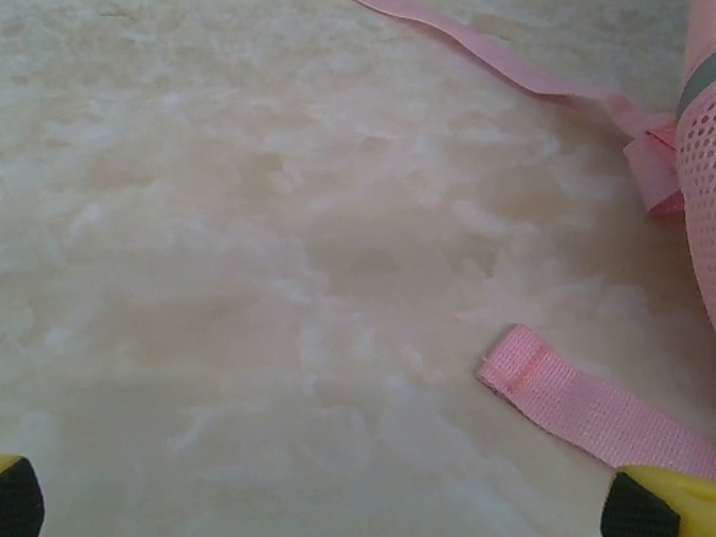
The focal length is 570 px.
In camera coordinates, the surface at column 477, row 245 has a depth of 8.8 inches.
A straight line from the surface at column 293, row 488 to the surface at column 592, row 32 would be 12.2 inches long.
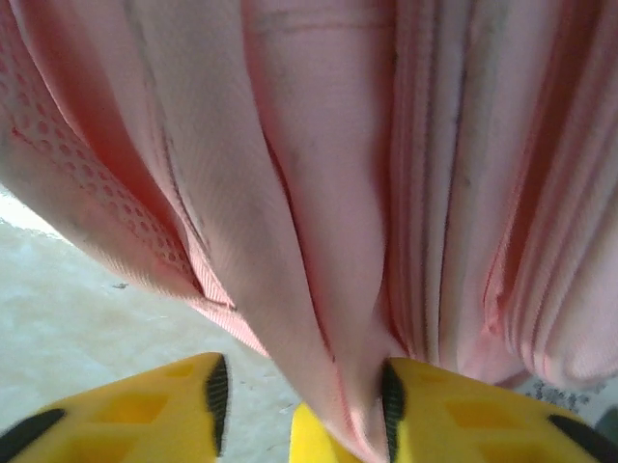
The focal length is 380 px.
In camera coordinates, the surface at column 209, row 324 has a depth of 9.3 inches.
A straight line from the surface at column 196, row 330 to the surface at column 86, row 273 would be 3.1 inches long.
